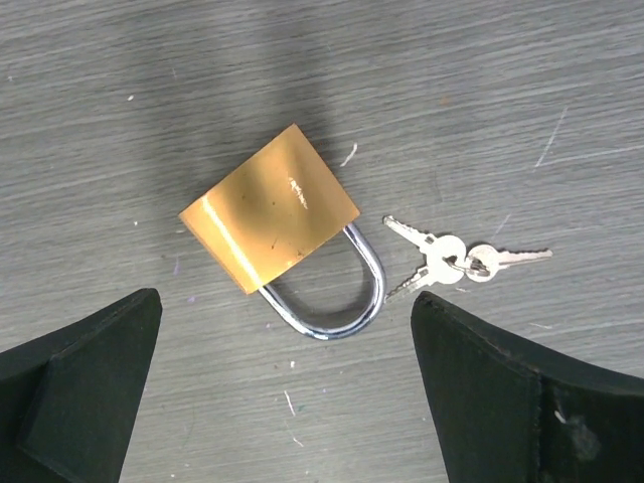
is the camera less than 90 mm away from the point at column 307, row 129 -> nope
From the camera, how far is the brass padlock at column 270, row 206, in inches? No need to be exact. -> 8 in
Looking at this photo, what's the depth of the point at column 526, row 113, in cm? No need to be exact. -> 20 cm
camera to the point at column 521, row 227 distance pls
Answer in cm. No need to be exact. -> 22 cm
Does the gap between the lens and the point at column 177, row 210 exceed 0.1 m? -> yep
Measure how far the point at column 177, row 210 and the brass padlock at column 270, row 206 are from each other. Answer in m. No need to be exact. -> 0.05 m
